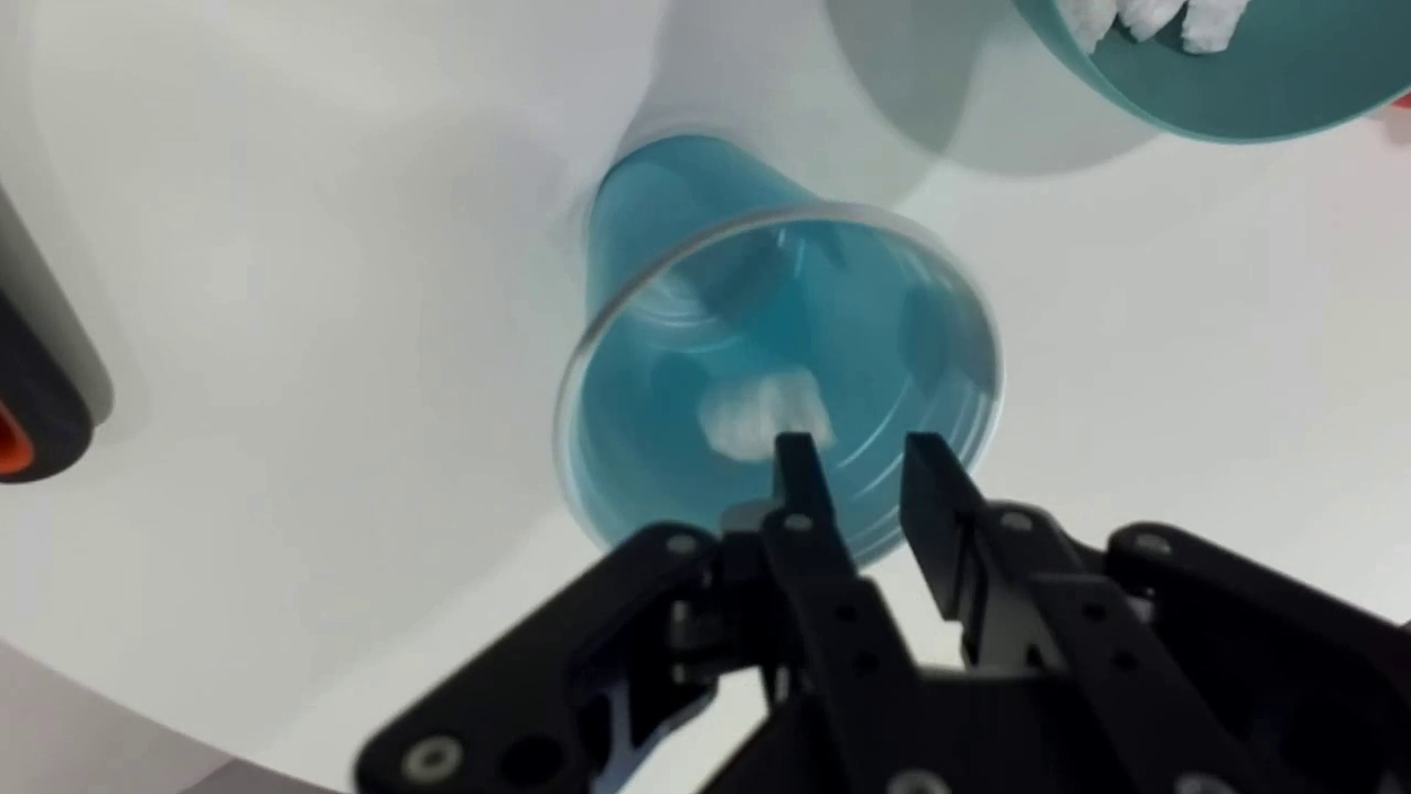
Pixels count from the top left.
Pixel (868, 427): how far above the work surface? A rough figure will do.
8 centimetres
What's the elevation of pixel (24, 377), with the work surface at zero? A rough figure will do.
2 centimetres
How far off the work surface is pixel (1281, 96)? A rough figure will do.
5 centimetres
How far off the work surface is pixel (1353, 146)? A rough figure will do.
0 centimetres
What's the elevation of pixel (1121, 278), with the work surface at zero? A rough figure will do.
0 centimetres
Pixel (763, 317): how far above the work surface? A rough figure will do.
2 centimetres
